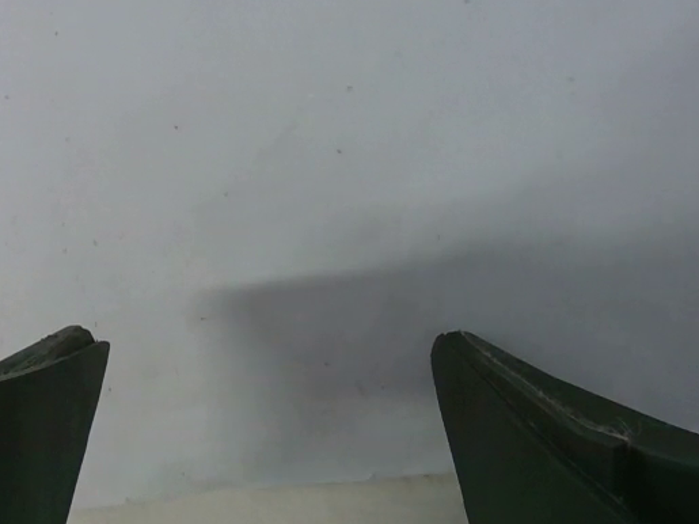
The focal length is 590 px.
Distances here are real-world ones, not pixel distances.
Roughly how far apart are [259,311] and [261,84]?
6.5 cm

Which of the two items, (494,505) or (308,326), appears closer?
(494,505)

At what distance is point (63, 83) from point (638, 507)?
0.649 ft

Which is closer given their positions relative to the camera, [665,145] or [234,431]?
[665,145]

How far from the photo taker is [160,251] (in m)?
0.18

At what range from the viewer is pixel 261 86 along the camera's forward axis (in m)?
0.16

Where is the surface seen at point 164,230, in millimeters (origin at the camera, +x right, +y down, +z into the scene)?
(-59, -10, 182)

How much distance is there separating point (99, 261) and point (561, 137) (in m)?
0.15

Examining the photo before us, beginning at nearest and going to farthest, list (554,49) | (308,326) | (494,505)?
(494,505) → (554,49) → (308,326)

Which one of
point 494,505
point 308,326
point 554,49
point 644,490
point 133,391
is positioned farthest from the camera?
point 133,391

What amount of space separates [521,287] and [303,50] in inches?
3.25

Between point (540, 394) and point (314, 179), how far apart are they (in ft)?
0.28

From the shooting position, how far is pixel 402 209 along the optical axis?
0.502 ft

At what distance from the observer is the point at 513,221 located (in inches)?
5.67

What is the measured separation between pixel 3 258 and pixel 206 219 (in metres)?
0.10

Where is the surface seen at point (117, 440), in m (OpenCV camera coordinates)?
(-0.084, 0.064, 0.203)

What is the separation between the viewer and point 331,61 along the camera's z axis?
155 mm

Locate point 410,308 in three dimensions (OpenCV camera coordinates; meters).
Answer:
(0.015, 0.012, 0.156)

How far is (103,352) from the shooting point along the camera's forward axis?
0.477 feet

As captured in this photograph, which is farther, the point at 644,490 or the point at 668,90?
the point at 668,90

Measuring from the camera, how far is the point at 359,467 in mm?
168

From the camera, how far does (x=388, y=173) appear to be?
0.15m

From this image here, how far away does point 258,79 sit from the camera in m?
0.16
